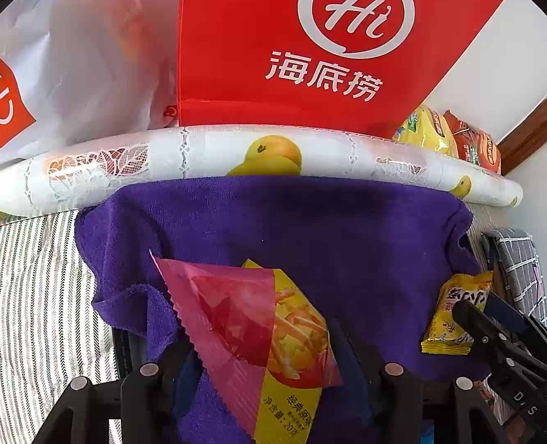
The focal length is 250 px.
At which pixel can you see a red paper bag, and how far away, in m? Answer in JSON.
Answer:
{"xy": [309, 48], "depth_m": 0.152}

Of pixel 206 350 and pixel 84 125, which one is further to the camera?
pixel 84 125

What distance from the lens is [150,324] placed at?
0.410 ft

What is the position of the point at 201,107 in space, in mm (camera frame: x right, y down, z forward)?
(-58, -97, 190)

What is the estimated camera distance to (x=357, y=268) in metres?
0.200

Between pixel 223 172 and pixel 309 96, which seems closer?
pixel 223 172

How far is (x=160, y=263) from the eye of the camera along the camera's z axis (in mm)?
98

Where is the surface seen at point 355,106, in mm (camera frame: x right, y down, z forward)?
(73, -107, 206)

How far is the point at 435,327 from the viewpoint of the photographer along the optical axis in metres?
0.176

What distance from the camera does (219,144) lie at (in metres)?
0.159

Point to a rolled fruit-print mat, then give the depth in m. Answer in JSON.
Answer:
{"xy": [234, 155], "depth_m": 0.163}

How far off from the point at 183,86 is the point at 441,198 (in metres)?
0.273

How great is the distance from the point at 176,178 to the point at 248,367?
0.409ft

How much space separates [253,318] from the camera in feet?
0.314

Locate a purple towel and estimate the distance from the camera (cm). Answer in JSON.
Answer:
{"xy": [276, 225], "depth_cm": 19.5}

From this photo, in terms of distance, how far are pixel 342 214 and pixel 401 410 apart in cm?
17.6

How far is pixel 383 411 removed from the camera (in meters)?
0.054

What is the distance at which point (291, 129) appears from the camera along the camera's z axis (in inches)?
7.00

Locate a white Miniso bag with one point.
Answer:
[8,101]

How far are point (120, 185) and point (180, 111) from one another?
0.085 meters
